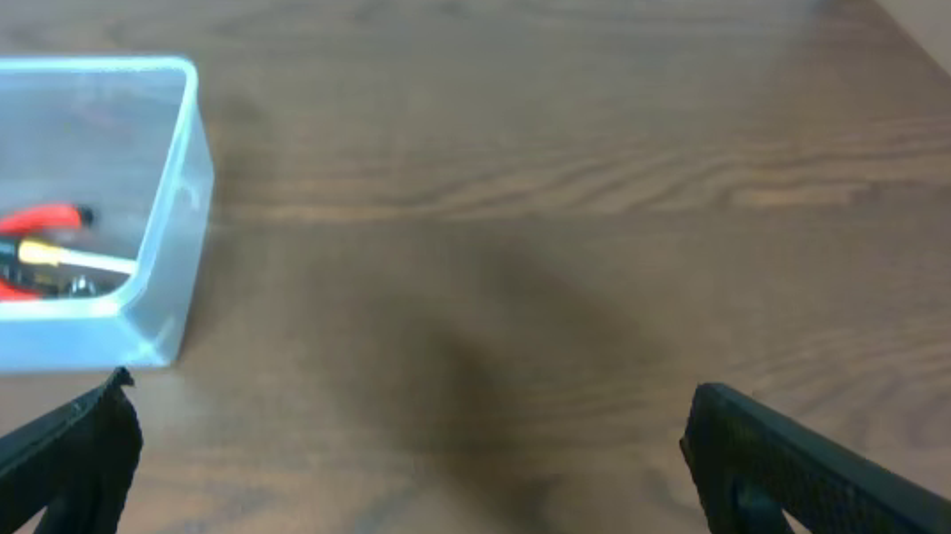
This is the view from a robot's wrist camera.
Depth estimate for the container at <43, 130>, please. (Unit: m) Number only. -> 0.409
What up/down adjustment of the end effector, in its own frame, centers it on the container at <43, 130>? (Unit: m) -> down by 0.038
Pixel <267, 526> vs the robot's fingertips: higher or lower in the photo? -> lower
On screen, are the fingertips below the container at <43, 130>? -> yes
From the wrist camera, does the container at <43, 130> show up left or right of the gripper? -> left
